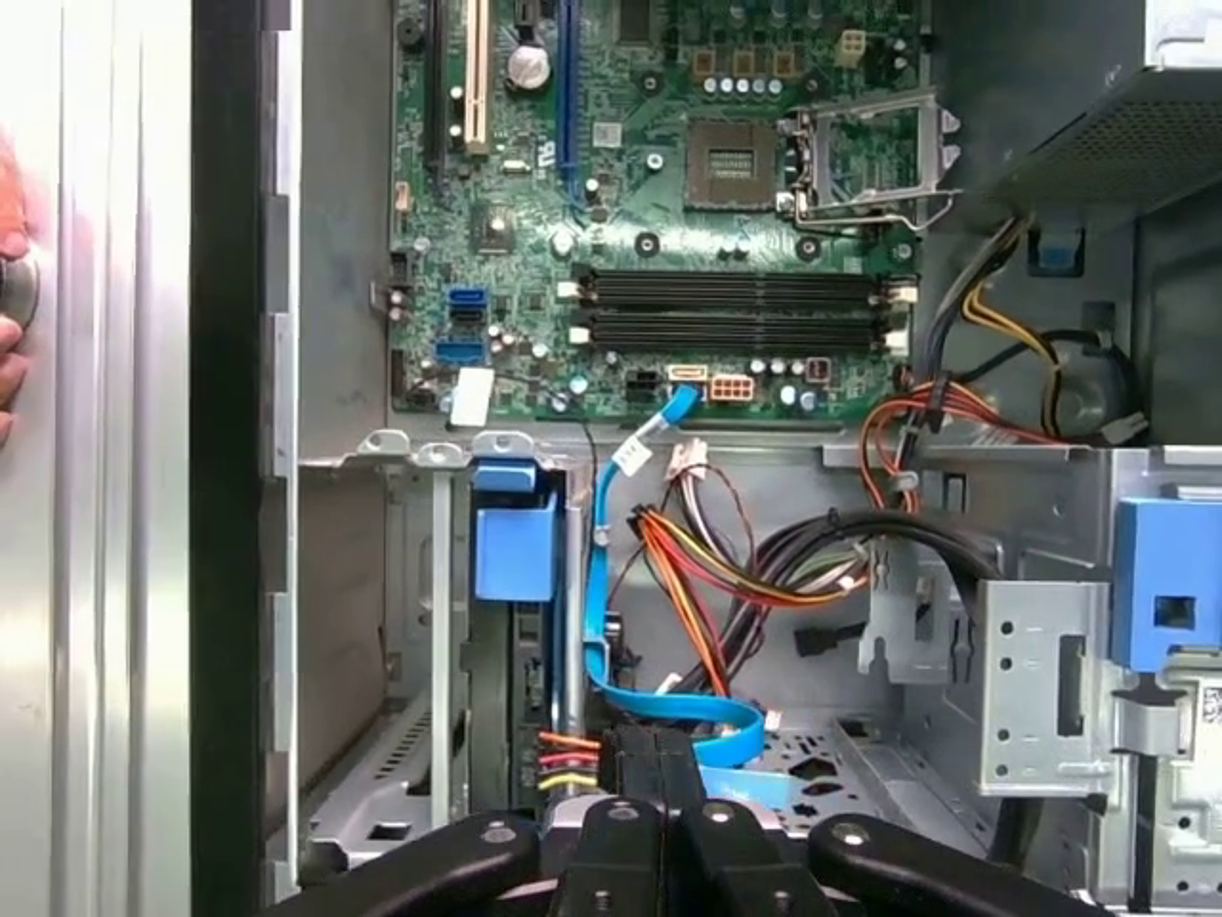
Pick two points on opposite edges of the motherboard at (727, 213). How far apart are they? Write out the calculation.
True size ≈ 24.2 cm
Edges: (392, 213), (917, 213)
Apparent size = 917 − 392 = 525 px
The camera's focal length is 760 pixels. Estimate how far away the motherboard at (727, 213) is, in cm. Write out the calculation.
Depth = focal length × true size / apparent size = 760 × 24.2 / 525 = 35.0 cm
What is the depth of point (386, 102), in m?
0.351
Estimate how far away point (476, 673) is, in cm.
22.4
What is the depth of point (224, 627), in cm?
20.4
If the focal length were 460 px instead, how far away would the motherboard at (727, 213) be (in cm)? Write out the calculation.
Depth = focal length × true size / apparent size = 460 × 24.2 / 525 = 21.2 cm
